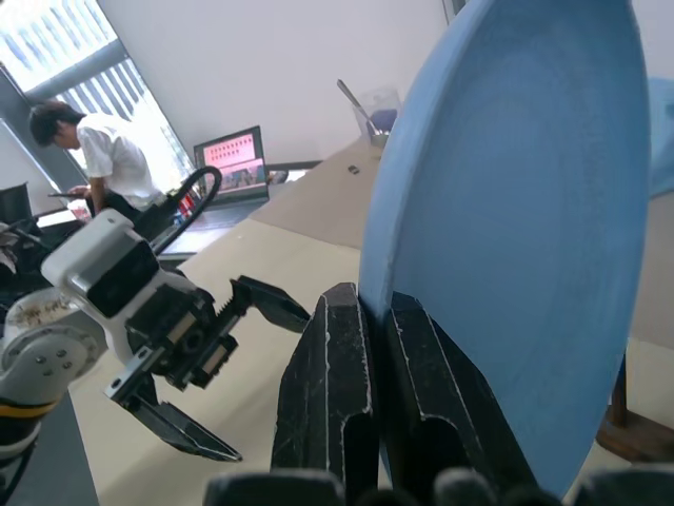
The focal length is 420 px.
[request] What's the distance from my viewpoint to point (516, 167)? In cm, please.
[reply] 14.3 cm
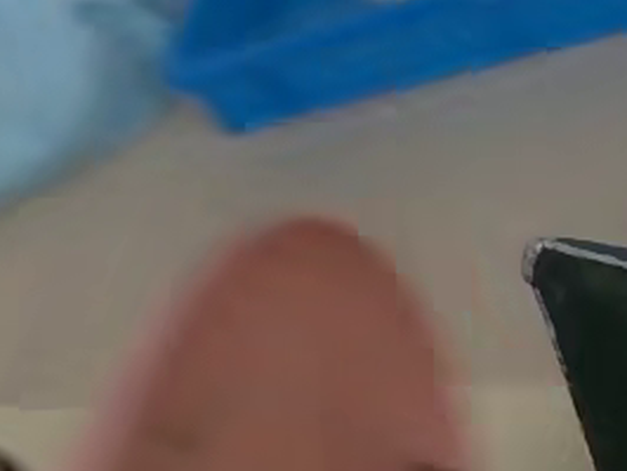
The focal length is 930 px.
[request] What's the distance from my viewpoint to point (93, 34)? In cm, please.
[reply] 56.2 cm
